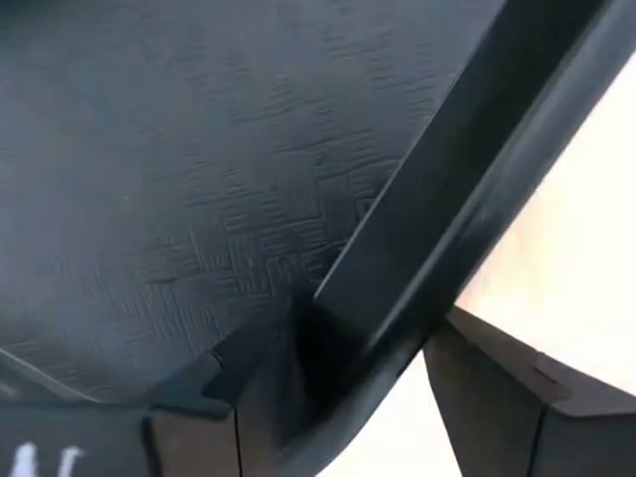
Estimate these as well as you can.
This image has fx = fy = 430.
the point at 115,386–the point at 534,150 distance (centimeters): 11.9
the point at 598,52–the point at 47,407 distance (centimeters): 9.3
the point at 371,288–the point at 390,260 distance (centimeters): 0.7
depth of the point at 115,386 (centimeters): 11.8
depth to the point at 390,260 (centimeters): 8.8
distant one of the point at 47,407, the point at 534,150: point at 534,150
